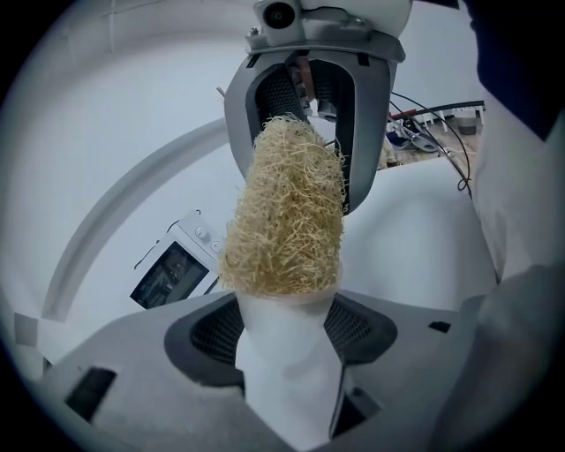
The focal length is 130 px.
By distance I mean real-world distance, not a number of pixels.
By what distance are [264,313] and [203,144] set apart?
1.142 m

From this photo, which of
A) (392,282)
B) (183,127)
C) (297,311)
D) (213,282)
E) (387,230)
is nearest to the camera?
(297,311)

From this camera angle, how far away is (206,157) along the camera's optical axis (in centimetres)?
82.9

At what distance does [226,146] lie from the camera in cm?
91.3

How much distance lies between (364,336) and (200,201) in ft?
3.221

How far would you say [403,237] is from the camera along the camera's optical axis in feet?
0.560

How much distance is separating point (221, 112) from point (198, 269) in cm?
106.5

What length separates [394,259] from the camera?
159 mm

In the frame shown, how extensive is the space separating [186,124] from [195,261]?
88.4 cm

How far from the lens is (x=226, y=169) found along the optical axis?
91.4cm

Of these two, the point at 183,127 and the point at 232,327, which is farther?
the point at 183,127

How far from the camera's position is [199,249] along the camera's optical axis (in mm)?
412

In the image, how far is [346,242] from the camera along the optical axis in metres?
0.246

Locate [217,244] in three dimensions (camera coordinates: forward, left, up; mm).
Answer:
(451, 235, -70)

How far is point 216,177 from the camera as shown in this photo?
0.872 metres

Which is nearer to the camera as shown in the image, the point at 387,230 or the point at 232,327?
the point at 232,327

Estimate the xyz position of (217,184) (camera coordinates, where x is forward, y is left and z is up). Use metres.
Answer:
(0.874, 0.463, 0.284)

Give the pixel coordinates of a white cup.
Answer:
(287, 327)
